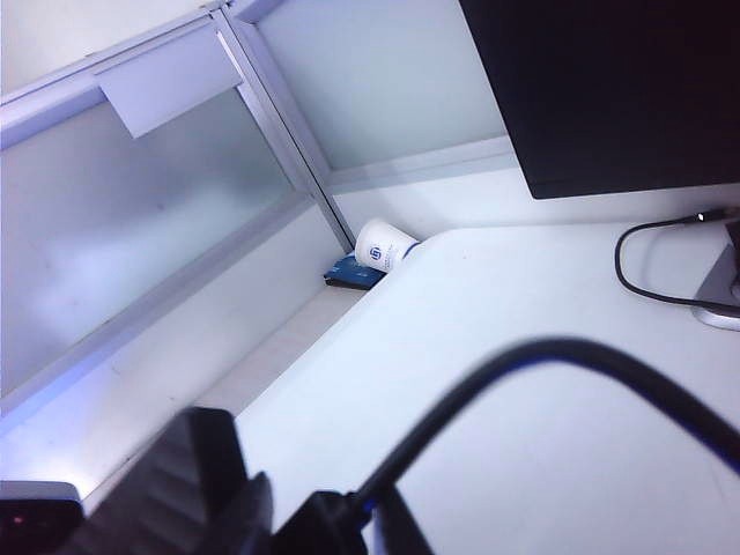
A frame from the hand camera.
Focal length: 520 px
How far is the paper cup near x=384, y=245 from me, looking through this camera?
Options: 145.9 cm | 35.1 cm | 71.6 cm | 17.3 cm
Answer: 71.6 cm
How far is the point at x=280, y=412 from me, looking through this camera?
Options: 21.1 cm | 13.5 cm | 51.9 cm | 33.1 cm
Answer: 51.9 cm
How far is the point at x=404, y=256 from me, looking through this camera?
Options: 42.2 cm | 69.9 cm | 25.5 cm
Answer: 69.9 cm
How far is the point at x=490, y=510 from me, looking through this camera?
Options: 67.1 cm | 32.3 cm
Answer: 32.3 cm
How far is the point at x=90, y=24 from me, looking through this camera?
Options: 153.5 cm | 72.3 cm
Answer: 72.3 cm
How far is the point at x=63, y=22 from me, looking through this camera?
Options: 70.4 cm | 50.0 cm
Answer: 70.4 cm
